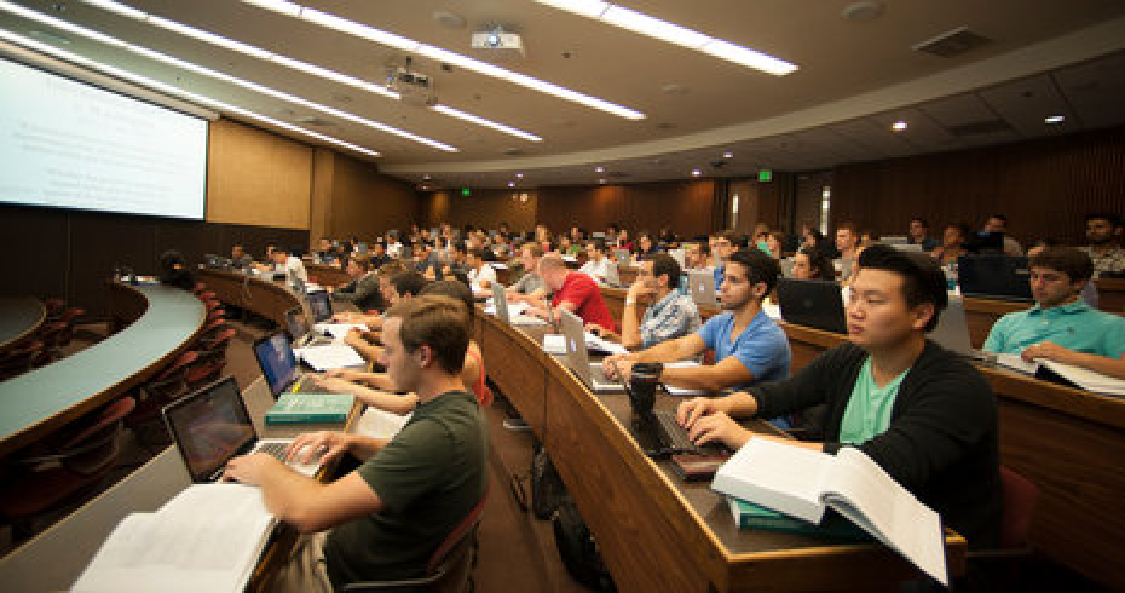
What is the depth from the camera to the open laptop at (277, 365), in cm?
204.1
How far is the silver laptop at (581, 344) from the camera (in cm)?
191.9
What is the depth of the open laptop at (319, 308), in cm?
336.3
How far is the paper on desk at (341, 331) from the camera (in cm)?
302.3
